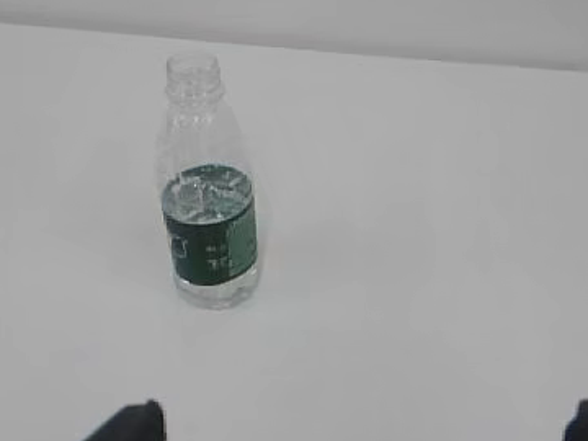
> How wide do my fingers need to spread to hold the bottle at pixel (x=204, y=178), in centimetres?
~5.3 centimetres
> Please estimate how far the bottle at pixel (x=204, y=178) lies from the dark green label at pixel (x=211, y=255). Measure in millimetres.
~50 millimetres
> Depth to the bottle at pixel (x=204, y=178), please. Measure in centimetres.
~47.4 centimetres
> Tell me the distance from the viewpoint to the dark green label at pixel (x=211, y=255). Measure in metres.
~0.496 metres
